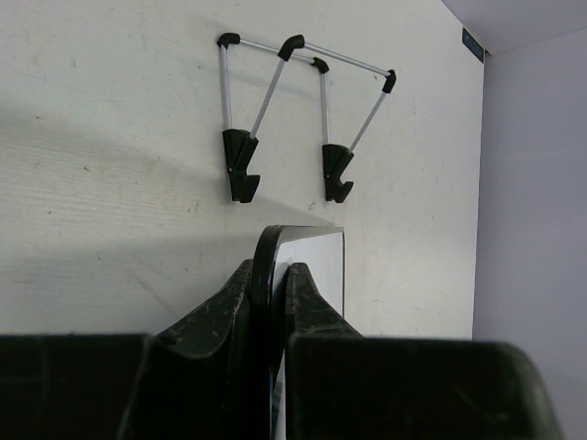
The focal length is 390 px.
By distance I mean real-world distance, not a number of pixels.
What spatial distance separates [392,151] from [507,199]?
0.389 meters

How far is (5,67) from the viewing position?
0.878ft

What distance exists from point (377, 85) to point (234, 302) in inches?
21.27

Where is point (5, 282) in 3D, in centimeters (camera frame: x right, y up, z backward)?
(-20.2, -4.4, -26.6)

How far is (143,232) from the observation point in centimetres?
33.5

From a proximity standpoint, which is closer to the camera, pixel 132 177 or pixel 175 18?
pixel 132 177

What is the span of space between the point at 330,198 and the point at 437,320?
0.365m

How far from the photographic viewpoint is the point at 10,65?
0.885ft

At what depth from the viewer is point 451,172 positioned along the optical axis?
2.432ft

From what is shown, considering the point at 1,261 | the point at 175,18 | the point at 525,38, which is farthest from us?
the point at 525,38

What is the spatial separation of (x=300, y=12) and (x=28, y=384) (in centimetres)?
51.0

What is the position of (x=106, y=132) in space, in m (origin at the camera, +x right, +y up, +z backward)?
(-0.152, 0.072, -0.314)

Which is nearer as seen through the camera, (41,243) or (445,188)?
(41,243)

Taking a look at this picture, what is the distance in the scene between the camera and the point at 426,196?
674mm

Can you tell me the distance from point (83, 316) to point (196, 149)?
17.6 cm

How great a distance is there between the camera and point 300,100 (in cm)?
46.7

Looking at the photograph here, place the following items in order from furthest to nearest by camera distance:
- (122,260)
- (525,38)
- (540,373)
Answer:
(525,38)
(540,373)
(122,260)

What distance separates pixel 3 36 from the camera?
26.7 cm

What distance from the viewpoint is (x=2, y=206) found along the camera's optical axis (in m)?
0.266

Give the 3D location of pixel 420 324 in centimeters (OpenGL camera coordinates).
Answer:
(21.6, -17.7, -65.8)

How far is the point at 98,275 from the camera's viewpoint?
30.9cm

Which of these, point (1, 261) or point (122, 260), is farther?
point (122, 260)

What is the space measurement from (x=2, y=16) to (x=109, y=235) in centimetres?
16.9
